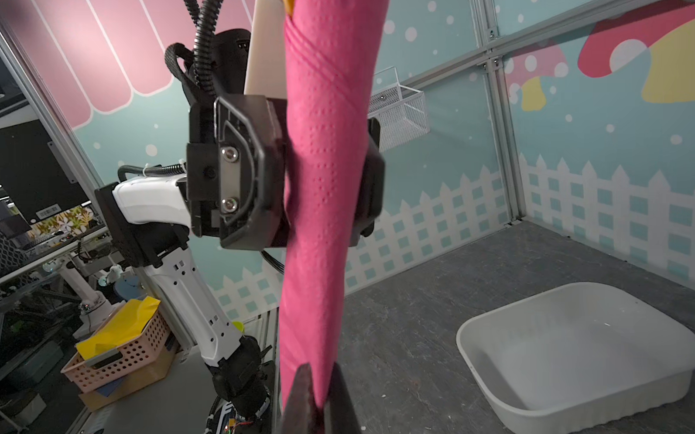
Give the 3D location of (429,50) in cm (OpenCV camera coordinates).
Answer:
(19.7, -38.6, 74.6)

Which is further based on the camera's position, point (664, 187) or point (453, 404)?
point (664, 187)

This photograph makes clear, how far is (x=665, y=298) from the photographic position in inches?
19.86

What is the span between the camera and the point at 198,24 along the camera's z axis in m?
0.16

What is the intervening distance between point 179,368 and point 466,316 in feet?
2.37

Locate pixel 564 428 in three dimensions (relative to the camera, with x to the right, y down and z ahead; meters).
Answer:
(0.255, 0.236, 0.373)

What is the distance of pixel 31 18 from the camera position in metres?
0.57

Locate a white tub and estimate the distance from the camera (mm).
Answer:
(580,360), 460 mm

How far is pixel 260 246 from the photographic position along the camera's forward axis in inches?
4.05

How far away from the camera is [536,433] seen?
376mm

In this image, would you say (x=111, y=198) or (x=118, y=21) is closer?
(x=111, y=198)

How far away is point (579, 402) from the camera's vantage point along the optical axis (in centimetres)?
35.4

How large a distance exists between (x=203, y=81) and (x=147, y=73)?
64.5cm

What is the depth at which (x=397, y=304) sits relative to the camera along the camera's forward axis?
27.55 inches

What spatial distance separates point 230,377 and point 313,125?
0.53 m

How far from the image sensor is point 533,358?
0.48 metres

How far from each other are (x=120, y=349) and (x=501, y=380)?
0.82 metres
